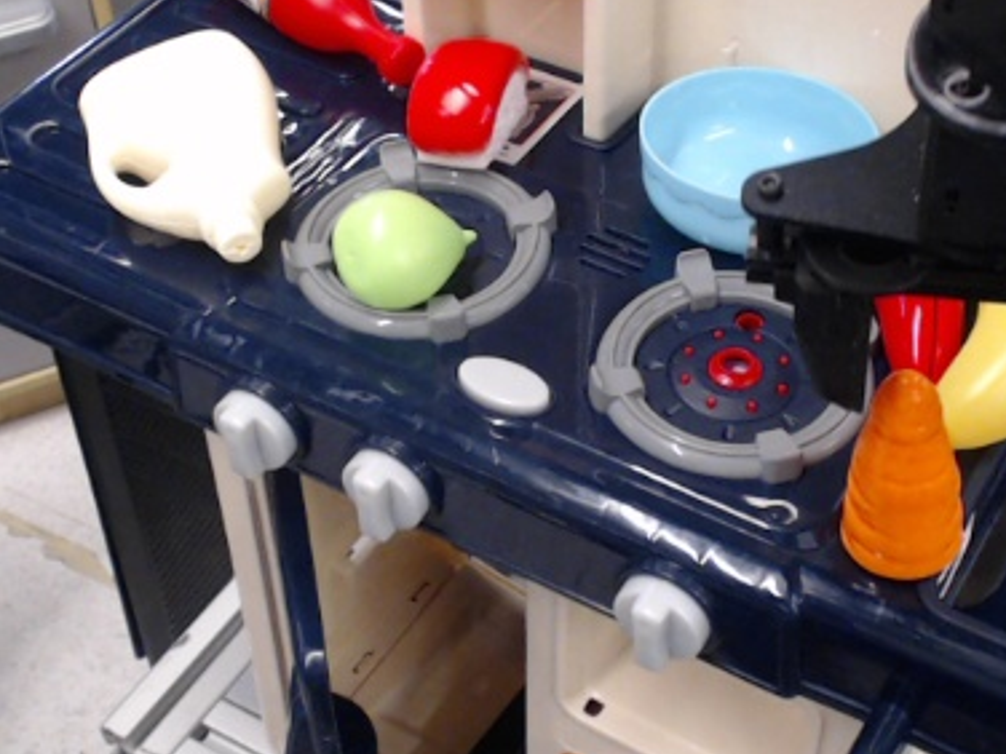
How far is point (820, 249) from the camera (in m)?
0.353
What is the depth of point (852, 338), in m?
0.363
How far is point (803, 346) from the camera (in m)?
0.370
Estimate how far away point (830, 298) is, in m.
0.352
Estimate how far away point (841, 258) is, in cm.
35.4
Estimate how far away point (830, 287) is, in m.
0.351
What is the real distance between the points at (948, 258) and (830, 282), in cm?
2.7
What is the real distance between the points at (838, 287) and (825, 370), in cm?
3.0
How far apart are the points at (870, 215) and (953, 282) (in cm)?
2.8
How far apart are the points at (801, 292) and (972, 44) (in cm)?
7.6
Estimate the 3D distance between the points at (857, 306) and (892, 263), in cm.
1.4
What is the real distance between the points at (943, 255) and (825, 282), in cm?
2.7
